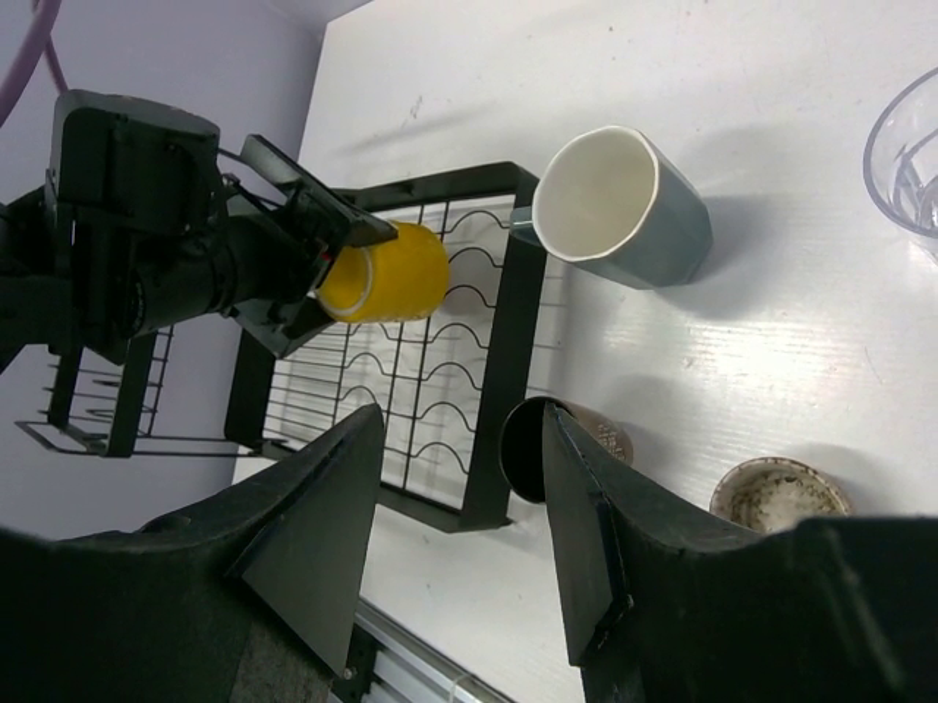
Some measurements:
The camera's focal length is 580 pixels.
Does the dish rack at (444,374) appear on the left or right relative to the tool tip? -> Left.
Distance between end-effector fingertips and the yellow mug at (392,281) in m? -> ~0.318 m.
How much farther forward along the gripper's axis is the dish rack at (444,374) than the fingertips in m? -> ~0.240 m.
